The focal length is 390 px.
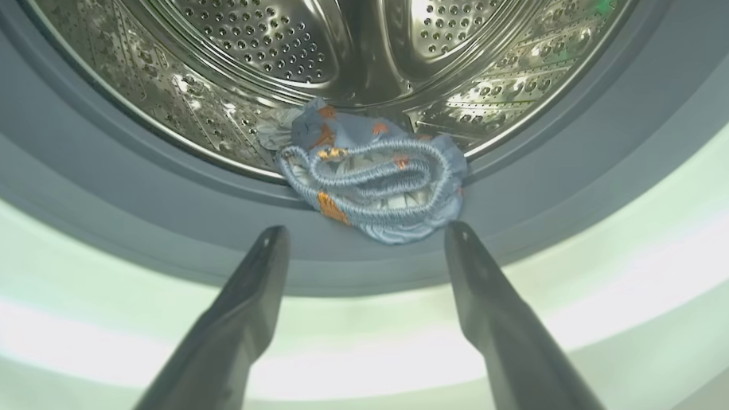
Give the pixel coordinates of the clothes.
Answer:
(379,177)

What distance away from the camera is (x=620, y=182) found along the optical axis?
0.168 m

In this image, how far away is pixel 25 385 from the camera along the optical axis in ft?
0.606

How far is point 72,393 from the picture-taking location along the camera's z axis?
19.2 centimetres

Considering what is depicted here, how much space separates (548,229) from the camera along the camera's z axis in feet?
0.586

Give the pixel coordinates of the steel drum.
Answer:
(251,6)

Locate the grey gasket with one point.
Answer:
[108,197]
